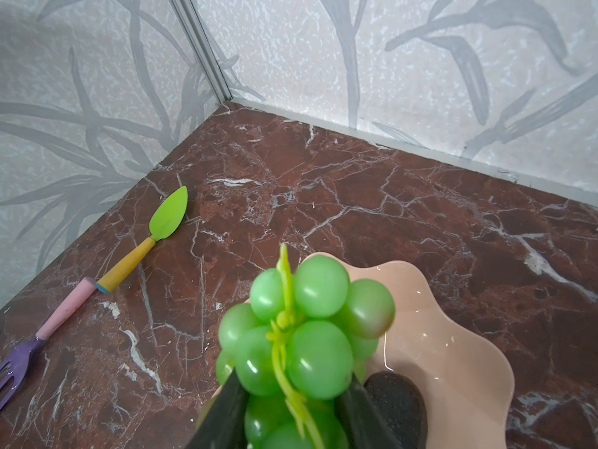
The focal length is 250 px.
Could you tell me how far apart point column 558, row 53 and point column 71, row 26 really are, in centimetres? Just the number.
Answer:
71.1
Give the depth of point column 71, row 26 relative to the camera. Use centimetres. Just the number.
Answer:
43.4
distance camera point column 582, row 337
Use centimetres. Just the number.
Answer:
25.3
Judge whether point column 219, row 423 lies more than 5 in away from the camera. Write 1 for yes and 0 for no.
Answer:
0
